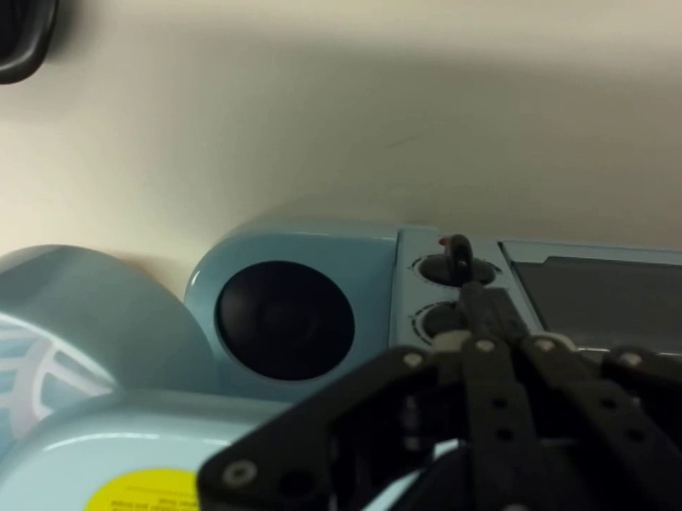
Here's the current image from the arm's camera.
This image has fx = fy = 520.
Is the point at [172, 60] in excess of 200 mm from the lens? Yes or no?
yes
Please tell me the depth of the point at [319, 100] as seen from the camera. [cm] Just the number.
31.5
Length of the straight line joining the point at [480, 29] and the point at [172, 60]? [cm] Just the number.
18.0
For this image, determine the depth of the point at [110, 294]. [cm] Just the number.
19.8
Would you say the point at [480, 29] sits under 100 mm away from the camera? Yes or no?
no
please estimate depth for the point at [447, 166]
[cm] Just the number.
32.1
